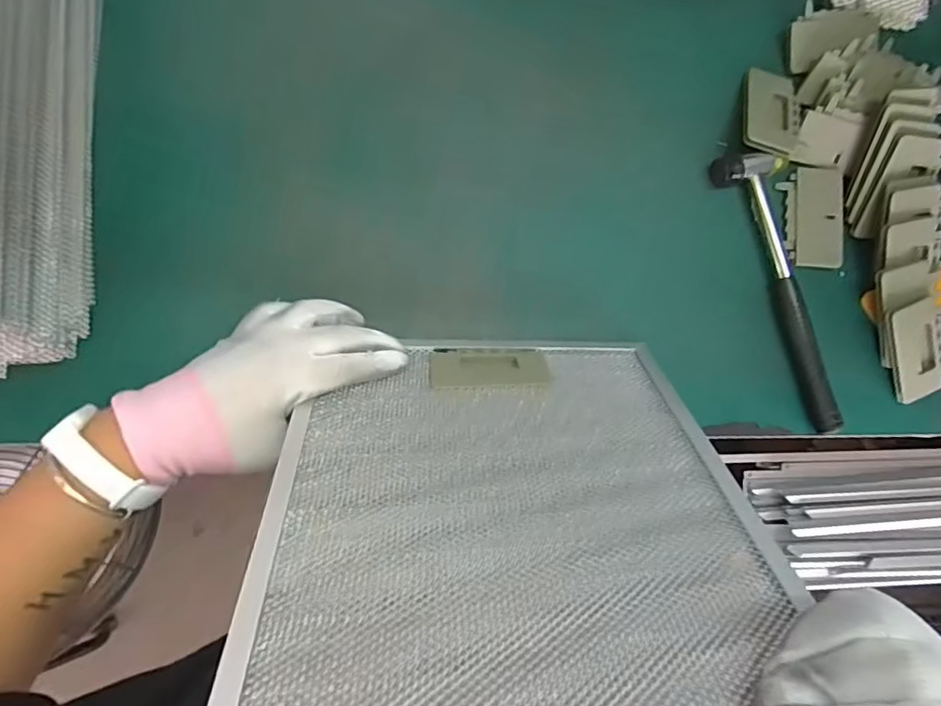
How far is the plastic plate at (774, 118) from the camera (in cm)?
47.6
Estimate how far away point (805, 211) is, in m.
0.48
